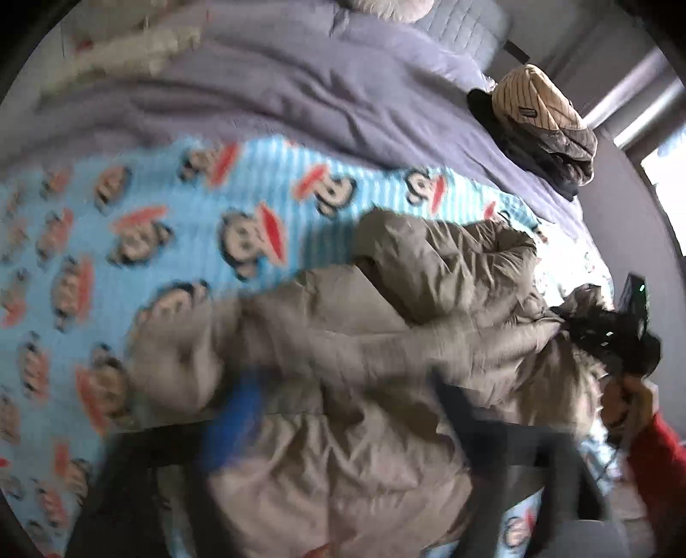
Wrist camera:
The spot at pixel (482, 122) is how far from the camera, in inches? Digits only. 20.2
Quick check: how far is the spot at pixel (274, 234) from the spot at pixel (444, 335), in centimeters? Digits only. 18.9
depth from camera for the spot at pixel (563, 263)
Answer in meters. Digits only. 0.442
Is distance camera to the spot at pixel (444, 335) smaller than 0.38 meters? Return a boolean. True
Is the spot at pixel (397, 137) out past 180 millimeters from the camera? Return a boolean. True
